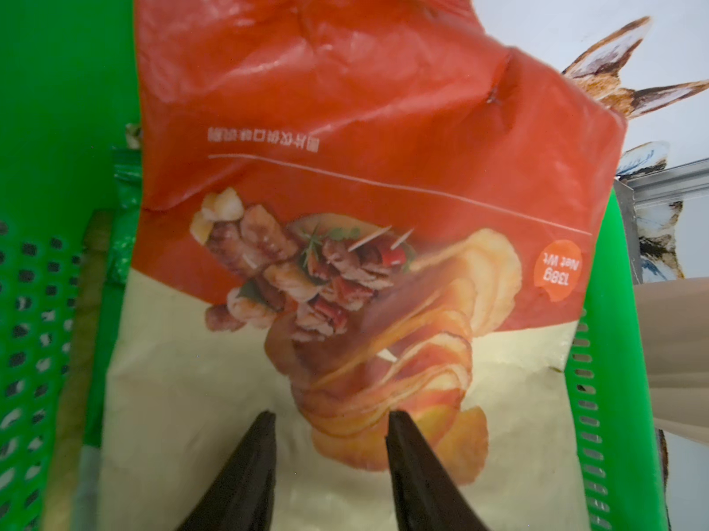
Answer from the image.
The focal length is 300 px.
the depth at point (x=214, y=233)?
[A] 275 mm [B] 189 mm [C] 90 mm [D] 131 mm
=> C
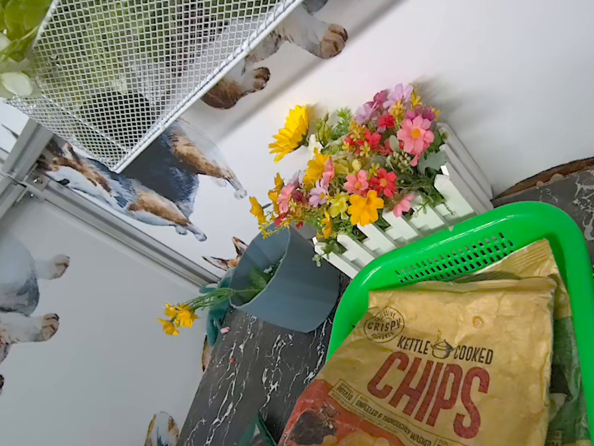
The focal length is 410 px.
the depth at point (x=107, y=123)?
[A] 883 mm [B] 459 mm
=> B
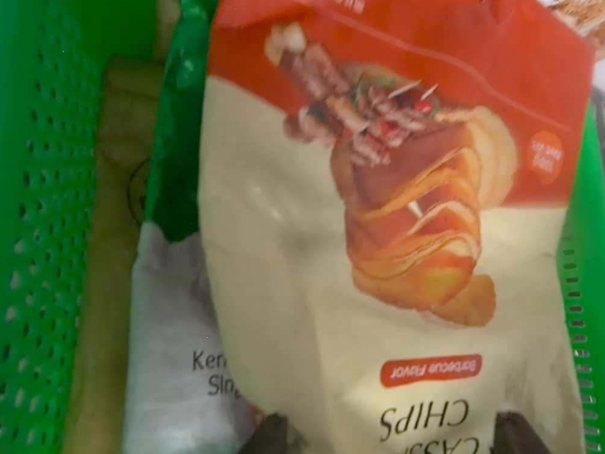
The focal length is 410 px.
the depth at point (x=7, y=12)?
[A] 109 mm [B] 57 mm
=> A
